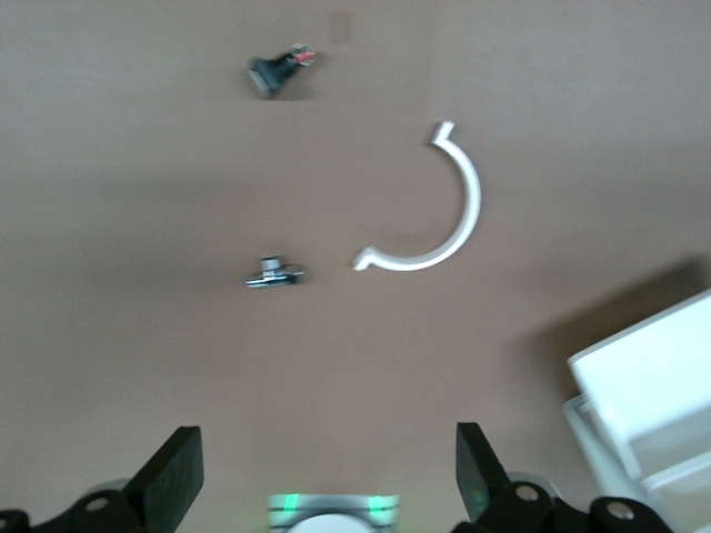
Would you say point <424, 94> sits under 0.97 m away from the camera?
yes

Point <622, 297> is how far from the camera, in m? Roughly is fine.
0.56

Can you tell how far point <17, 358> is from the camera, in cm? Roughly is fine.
57

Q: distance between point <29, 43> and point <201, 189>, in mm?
221

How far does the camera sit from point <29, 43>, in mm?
447

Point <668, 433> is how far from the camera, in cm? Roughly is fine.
52

